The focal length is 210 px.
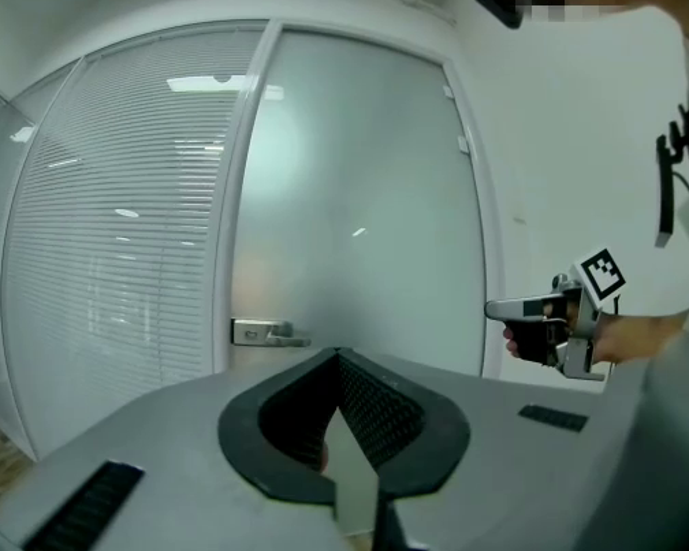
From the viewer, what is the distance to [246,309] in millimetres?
530

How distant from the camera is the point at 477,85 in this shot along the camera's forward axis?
722 mm

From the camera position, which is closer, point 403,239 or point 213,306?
point 213,306

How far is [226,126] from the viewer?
0.465 meters

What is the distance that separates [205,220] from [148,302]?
0.292 metres

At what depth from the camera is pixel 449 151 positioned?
69.7 centimetres

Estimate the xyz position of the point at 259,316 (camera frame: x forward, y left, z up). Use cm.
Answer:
(53.8, 23.2, -11.7)

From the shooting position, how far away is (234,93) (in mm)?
465

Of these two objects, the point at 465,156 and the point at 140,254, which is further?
the point at 465,156

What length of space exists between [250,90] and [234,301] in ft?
2.224

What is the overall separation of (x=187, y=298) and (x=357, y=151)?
67.9cm

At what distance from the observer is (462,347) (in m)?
0.692

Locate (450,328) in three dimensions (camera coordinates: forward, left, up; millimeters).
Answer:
(678, -366, -189)

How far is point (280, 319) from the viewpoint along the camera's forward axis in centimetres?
55.2

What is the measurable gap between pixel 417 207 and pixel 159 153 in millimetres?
857

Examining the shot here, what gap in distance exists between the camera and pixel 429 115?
2.241 feet

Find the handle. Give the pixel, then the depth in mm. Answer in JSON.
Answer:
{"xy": [272, 337], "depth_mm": 541}
